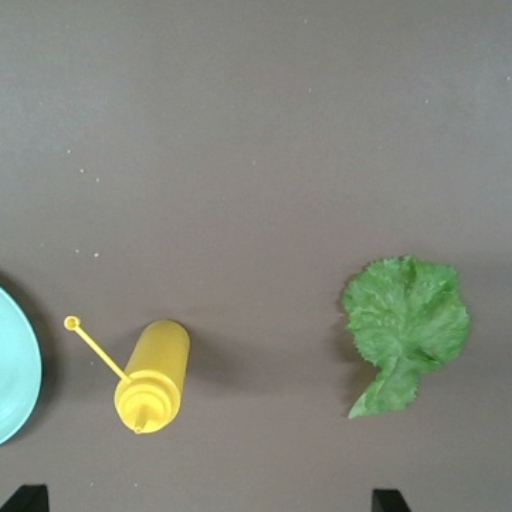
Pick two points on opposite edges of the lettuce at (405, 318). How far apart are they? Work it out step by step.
Real span ≈ 14.3 cm
Opposite edges: (401, 257), (412, 402)
Span in pixels = √((412 − 401)² + (402 − 257)²) = 145 px
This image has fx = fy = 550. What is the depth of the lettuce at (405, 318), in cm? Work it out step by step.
Depth = focal length × real span / span in pixels = 550 × 14.3 / 145 = 54.2 cm
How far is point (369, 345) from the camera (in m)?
0.51
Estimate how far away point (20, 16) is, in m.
0.46
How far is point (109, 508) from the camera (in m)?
0.58
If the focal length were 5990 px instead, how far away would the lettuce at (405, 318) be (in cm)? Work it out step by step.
Depth = focal length × real span / span in pixels = 5990 × 14.3 / 145 = 590.7 cm
